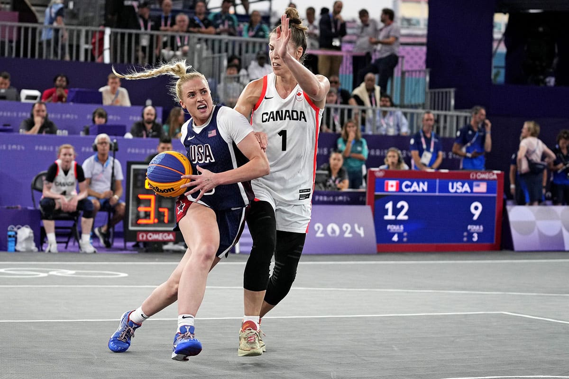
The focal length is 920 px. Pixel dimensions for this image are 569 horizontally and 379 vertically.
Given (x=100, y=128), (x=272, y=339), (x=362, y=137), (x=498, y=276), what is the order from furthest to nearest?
1. (x=362, y=137)
2. (x=100, y=128)
3. (x=498, y=276)
4. (x=272, y=339)

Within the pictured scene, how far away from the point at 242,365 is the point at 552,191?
44.1 ft

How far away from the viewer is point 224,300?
884 cm

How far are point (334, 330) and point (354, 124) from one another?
995 centimetres

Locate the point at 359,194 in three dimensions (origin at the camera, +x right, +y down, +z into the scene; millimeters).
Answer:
(1229, 74, 15070)

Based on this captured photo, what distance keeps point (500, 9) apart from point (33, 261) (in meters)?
14.6

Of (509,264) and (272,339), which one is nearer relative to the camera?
(272,339)

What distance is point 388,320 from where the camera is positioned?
7.71 meters

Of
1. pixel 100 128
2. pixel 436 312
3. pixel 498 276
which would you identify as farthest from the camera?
pixel 100 128

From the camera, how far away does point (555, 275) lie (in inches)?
490

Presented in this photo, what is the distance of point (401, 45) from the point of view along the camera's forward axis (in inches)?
1057

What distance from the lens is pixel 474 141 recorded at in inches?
685

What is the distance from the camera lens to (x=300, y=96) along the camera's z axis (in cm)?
612

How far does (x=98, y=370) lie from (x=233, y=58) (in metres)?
13.6

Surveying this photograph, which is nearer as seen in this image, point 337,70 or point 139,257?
point 139,257

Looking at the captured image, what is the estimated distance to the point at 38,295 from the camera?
341 inches

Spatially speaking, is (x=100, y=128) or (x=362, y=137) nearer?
(x=100, y=128)

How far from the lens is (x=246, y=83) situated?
18.0m

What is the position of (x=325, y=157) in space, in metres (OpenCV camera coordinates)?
(0.78, -0.61, 17.41)

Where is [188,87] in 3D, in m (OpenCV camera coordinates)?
(-0.59, -0.63, 5.66)

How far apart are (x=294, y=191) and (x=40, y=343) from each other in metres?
1.97

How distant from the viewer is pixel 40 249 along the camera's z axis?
13.3m

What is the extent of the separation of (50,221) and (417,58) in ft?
50.4
